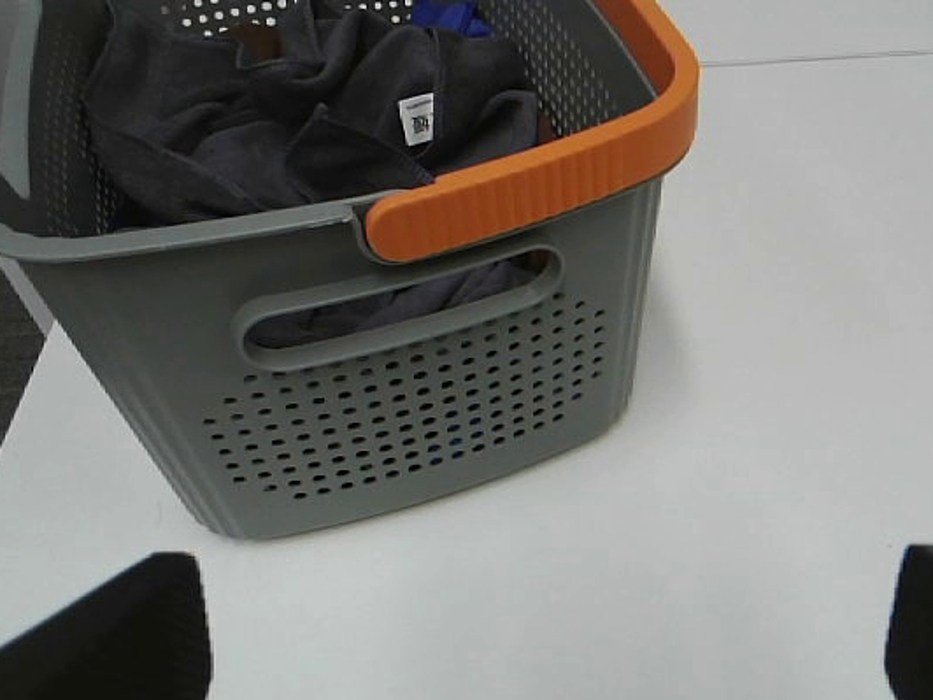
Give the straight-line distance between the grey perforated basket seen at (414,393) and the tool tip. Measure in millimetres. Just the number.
239
